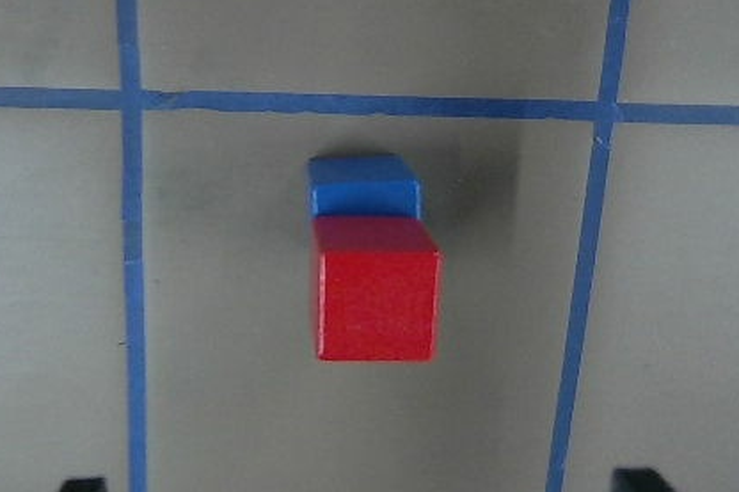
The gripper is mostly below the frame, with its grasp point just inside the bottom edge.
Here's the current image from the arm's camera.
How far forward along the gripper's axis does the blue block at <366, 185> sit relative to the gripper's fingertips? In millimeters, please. Approximately 214mm.
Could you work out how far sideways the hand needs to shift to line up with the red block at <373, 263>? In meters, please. It's 0.020m to the right.
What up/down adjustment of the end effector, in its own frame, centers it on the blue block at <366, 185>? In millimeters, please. Go 38mm up.
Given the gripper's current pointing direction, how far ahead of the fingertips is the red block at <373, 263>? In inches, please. 6.7in ahead.
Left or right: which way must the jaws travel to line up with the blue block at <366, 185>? It's right for the blue block at <366, 185>.
